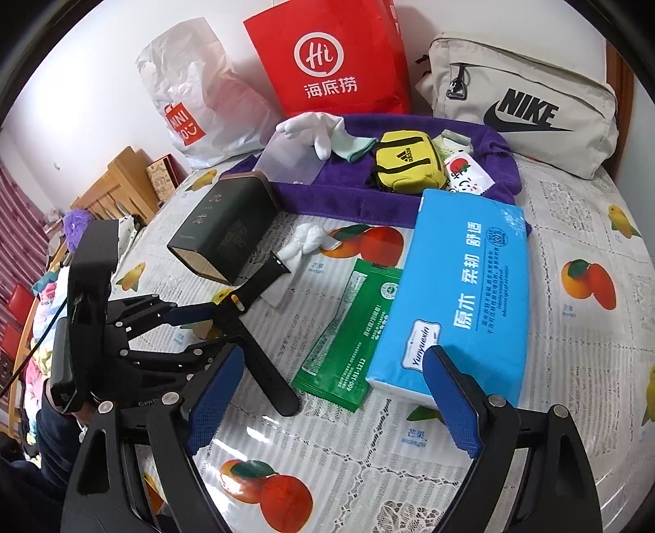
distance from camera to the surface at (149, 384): 12.7 centimetres
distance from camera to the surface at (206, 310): 22.9 centimetres
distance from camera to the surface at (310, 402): 17.2 centimetres
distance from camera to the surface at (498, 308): 11.7 centimetres
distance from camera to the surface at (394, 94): 31.0 centimetres
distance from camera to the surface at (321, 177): 32.1 centimetres
